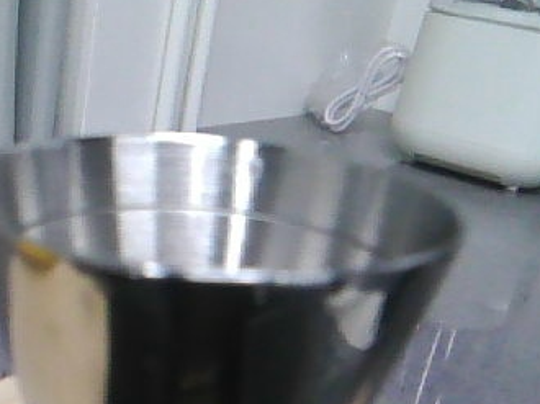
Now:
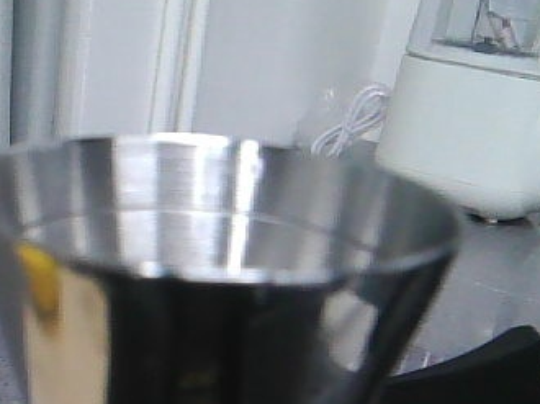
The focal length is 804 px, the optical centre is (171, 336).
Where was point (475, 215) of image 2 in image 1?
[496, 182]
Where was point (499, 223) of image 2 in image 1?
[520, 191]
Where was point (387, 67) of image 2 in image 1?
[406, 27]
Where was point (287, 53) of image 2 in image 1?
[303, 10]
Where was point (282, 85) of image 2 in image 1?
[296, 45]
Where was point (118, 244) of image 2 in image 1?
moved
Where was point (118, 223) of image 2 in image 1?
moved
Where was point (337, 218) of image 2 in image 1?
moved
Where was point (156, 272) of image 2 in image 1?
moved
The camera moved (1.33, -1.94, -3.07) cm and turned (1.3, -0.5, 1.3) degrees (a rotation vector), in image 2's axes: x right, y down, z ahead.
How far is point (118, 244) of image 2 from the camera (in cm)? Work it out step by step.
Match in image 1: it moved, so can't triangulate
Depth ~ 10.5 cm
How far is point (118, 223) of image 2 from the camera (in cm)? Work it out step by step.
Match in image 1: it moved, so can't triangulate
Depth ~ 10.4 cm
